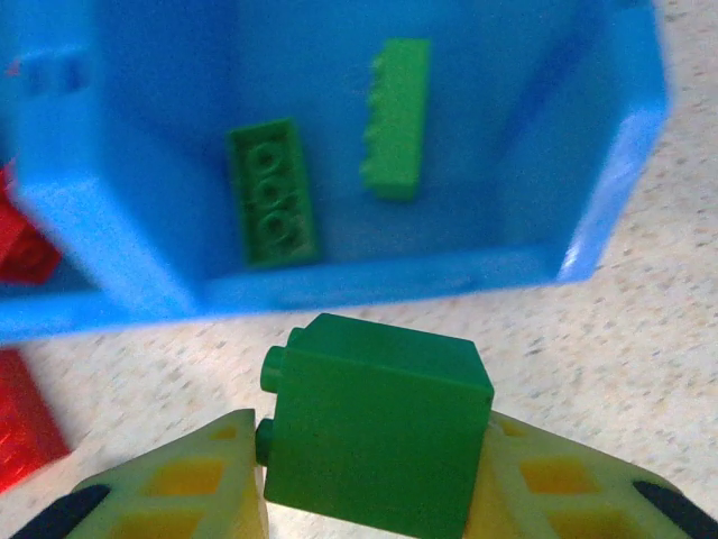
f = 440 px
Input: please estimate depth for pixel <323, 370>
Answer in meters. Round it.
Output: About 0.08m
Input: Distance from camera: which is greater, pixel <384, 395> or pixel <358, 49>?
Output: Pixel <358, 49>
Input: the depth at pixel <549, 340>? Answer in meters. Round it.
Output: About 0.21m
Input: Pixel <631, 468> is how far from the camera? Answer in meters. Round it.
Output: About 0.07m
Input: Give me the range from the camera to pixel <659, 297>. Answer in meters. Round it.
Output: About 0.20m
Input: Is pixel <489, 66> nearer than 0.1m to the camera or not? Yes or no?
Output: No
